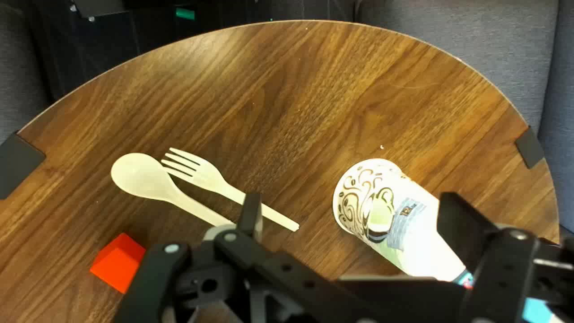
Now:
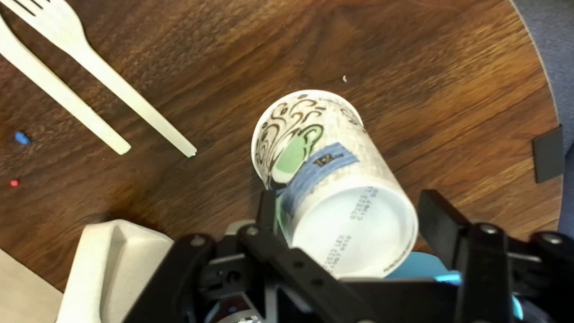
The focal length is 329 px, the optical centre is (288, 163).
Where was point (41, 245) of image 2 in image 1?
out of view
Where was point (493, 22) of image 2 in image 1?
[463, 82]
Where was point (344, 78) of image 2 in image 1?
[381, 146]
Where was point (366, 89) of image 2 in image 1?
[396, 148]
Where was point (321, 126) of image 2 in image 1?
[388, 188]
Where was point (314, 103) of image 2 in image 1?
[371, 171]
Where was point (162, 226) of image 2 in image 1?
hidden
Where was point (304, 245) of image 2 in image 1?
[413, 264]
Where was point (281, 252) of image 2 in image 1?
on the gripper
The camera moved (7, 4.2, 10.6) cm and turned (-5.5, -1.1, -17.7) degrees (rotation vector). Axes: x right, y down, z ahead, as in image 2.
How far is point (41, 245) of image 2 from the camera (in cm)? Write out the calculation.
In image 1: out of view, so can't triangulate
Depth by eye ≈ 25.9 cm
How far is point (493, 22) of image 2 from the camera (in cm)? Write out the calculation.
In image 1: (463, 82)
Lens distortion: small
Corrected for the turn = (463, 82) rotated by (5.5, 1.1, 17.7) degrees = (497, 108)
Disparity in y = 108 − 22 = 86 px
Pixels from centre = 108 − 163 = -55 px
Depth = (focal length × move down − pixels from centre × move ahead) ÷ disparity = (329 × 4.2 − (-55) × 10.6) ÷ 86 = (1381.8 − (-583)) ÷ 86 = 1964.8 ÷ 86 = 22.8 cm
